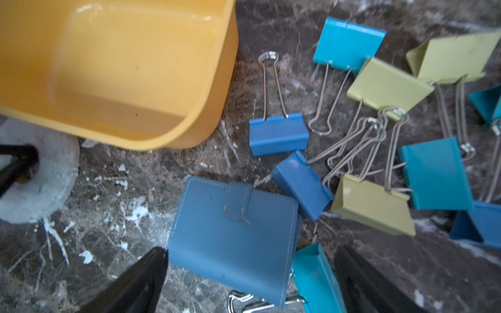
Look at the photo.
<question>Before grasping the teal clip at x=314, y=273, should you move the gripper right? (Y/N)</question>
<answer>Y</answer>
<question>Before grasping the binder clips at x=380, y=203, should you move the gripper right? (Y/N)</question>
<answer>Y</answer>
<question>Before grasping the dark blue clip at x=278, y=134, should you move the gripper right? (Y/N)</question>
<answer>Y</answer>
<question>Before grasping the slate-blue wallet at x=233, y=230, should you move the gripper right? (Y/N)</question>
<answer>N</answer>
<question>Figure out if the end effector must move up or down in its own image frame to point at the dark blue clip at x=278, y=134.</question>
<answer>up</answer>
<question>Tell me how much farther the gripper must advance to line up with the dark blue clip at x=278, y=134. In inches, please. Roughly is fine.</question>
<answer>3</answer>
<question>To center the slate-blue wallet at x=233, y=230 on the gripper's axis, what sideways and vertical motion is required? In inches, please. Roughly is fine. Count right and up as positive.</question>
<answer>-1, -1</answer>
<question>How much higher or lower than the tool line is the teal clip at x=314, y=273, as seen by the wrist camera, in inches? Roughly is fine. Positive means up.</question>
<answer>-2</answer>
